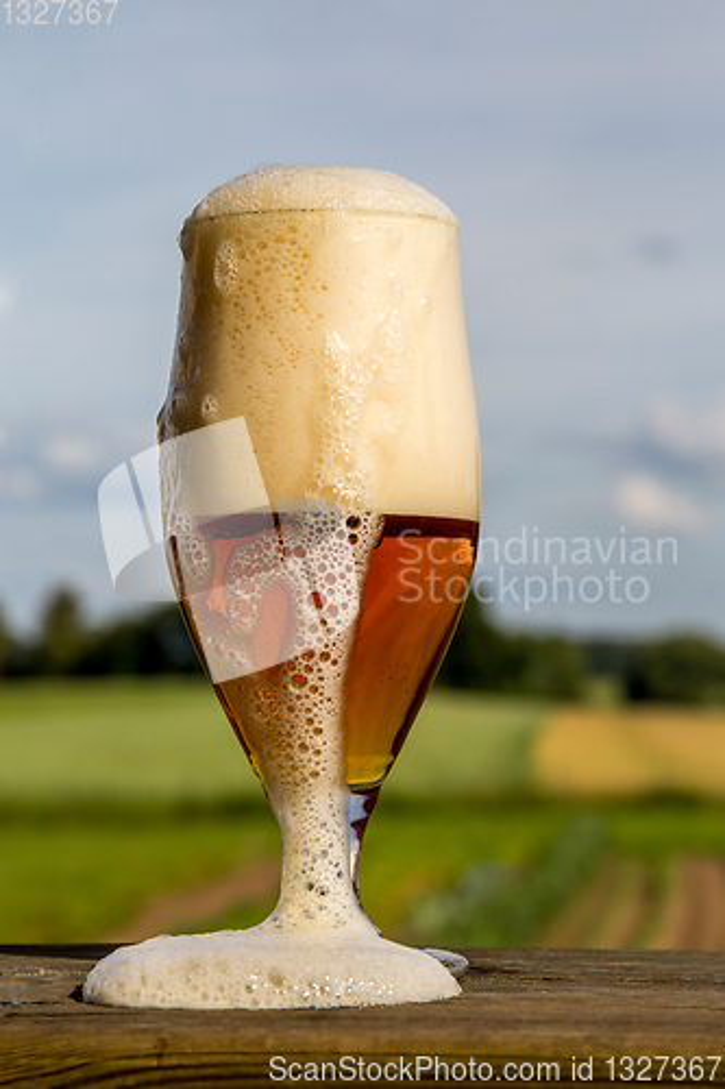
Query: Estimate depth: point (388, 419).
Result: about 42.9 cm
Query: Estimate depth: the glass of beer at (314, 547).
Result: about 42.0 cm
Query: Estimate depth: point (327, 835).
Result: about 42.9 cm
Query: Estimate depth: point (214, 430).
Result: about 43.2 cm
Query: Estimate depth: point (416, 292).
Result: about 43.8 cm
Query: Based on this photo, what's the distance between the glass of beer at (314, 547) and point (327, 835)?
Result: about 6.4 cm
